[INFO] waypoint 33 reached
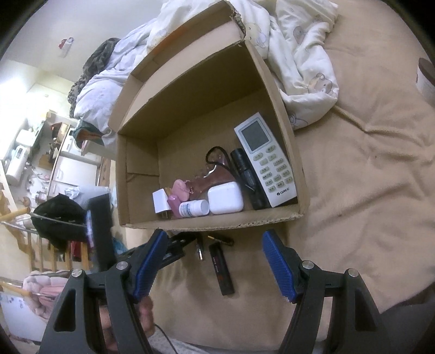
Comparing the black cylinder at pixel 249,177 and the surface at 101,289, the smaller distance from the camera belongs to the surface at 101,289.
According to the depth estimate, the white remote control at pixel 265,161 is 19.9cm from the camera.
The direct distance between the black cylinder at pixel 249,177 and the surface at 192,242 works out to 14.3cm.
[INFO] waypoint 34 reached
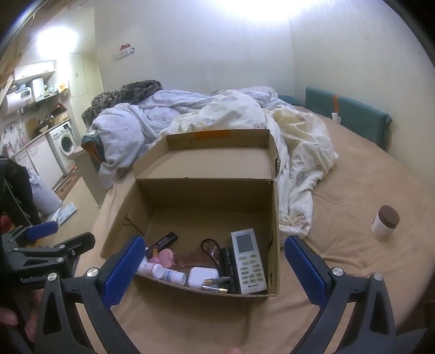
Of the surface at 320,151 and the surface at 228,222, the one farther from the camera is the surface at 320,151.
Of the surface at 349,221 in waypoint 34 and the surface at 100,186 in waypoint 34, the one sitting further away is the surface at 100,186 in waypoint 34.
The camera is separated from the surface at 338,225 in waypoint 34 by 30.9cm.
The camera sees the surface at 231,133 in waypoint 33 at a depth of 25.0cm.
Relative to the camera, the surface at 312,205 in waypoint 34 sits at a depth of 35.0cm.
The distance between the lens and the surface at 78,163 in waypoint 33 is 206.4cm.
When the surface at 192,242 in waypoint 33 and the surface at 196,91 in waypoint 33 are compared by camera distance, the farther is the surface at 192,242 in waypoint 33.
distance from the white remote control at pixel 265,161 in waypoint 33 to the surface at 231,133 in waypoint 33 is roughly 8.1cm
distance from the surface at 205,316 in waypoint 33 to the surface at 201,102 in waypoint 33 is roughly 34.9cm
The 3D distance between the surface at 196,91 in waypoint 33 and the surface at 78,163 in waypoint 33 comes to 294.1cm.
